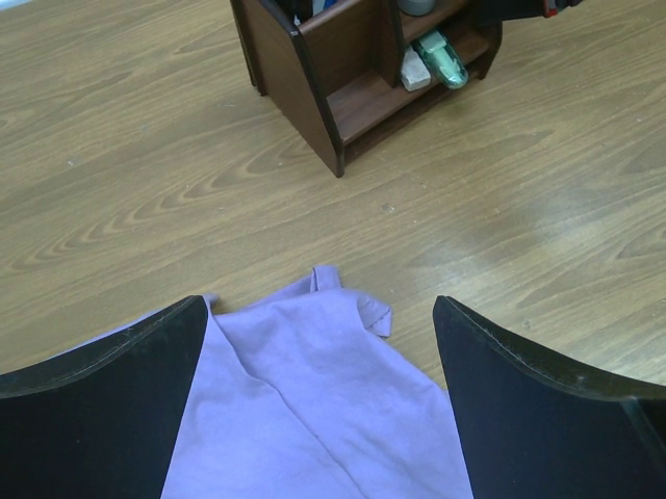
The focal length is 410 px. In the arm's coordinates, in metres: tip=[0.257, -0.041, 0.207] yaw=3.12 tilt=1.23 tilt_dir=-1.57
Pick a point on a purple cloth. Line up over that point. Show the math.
Purple cloth: pixel (306, 408)
Going straight down, the gripper lands at: (338, 354)
Offset right in the picture: about -0.025 m
Offset up in the picture: about -0.038 m
Picture right, in the arm's axes = (cos(yaw), sin(yaw)) = (cos(3.12), sin(3.12)) = (-1.000, 0.022)
Picture up, in the arm's axes = (-sin(yaw), cos(yaw)) = (-0.022, -1.000)
Move = offset right * picture right + offset up * picture up = -0.025 * (-1.000, 0.022) + (-0.038) * (-0.022, -1.000) = (0.026, 0.037) m
Goal = tip + move = (0.257, -0.041) + (0.026, 0.037) = (0.283, -0.004) m
Length of the move = sqrt(0.026^2 + 0.037^2) = 0.045 m
Already lined up (within 0.02 m)? 0.045 >= 0.02, so no
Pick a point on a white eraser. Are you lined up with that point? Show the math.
White eraser: pixel (414, 75)
Going straight down, the gripper lands at: (338, 354)
Offset right in the picture: about 0.066 m
Offset up in the picture: about 0.222 m
Picture right, in the arm's axes = (cos(yaw), sin(yaw)) = (cos(3.12), sin(3.12)) = (-1.000, 0.022)
Picture up, in the arm's axes = (-sin(yaw), cos(yaw)) = (-0.022, -1.000)
Move = offset right * picture right + offset up * picture up = 0.066 * (-1.000, 0.022) + 0.222 * (-0.022, -1.000) = (-0.071, -0.221) m
Goal = tip + move = (0.257, -0.041) + (-0.071, -0.221) = (0.186, -0.262) m
Length of the move = sqrt((-0.071)^2 + (-0.221)^2) = 0.232 m
Lined up (within 0.02 m)? 0.232 >= 0.02, so no
